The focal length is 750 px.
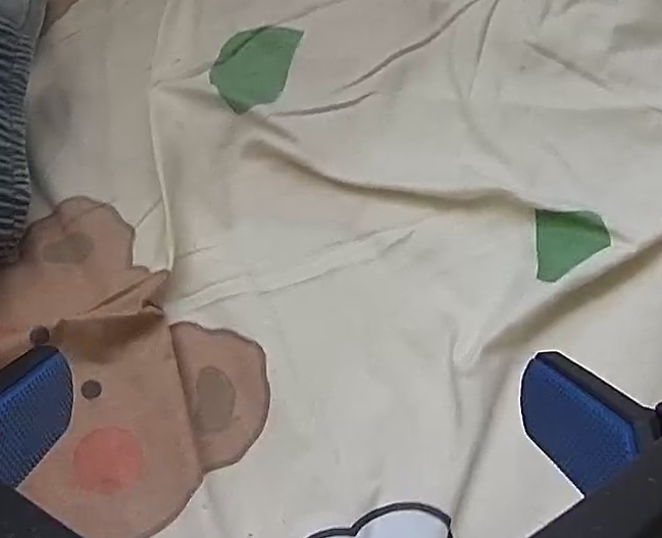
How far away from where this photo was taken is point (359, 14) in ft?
1.531

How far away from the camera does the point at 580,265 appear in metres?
0.379

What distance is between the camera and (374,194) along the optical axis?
1.387ft

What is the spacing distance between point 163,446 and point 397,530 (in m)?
0.121

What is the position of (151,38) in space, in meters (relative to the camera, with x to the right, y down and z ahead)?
(-0.121, -0.154, 0.486)

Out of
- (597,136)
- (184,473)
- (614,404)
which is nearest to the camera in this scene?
(614,404)

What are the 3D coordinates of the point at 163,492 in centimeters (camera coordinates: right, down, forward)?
(-8.1, 11.1, 35.7)

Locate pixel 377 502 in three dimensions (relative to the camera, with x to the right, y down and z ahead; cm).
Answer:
(2.2, 11.0, 34.7)

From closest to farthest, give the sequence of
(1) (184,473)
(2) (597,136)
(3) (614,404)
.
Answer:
(3) (614,404) < (1) (184,473) < (2) (597,136)

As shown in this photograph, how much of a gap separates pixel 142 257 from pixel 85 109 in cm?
12.2

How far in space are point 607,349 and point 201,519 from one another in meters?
0.216

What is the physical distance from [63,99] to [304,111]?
16.7 centimetres

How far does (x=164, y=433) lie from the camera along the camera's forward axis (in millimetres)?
371

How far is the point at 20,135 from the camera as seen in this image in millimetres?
430

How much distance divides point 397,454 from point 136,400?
0.134 m

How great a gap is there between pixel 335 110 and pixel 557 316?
7.03 inches

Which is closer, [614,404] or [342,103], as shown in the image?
[614,404]

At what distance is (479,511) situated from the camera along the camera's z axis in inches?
13.35

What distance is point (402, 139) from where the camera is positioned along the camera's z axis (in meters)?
0.435

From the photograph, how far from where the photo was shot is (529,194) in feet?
1.330

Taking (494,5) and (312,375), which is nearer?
(312,375)

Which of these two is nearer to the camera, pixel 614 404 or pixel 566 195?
pixel 614 404

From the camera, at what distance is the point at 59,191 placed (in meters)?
0.446
